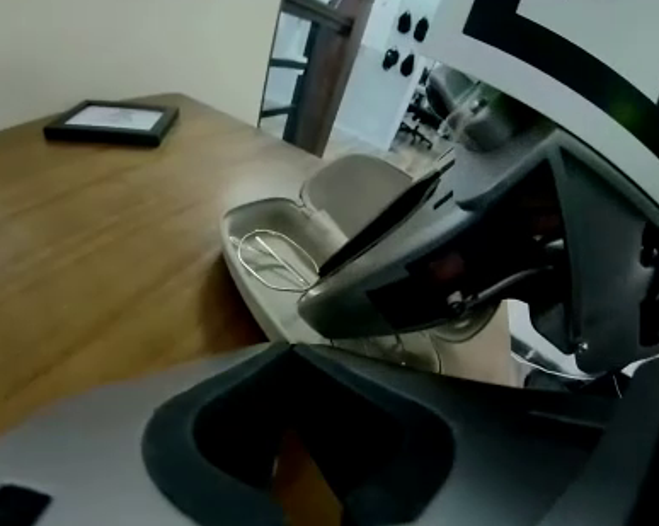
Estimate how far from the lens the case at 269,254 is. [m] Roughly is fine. 0.19 metres
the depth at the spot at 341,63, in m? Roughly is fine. 0.97 metres
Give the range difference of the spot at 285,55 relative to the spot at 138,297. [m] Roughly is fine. 0.57 metres
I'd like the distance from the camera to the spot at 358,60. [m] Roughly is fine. 2.39 metres
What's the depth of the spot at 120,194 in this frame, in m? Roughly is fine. 0.17 metres
